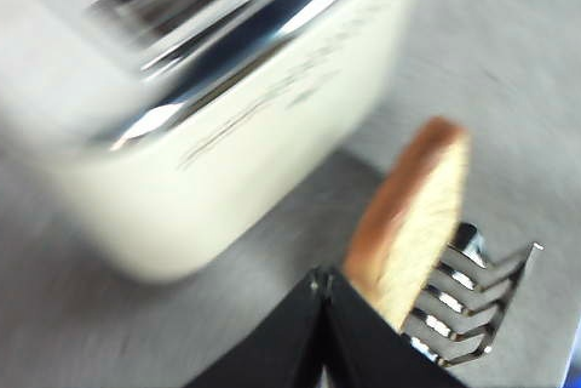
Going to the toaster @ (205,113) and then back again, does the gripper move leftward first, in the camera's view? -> yes
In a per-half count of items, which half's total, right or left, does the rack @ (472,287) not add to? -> left
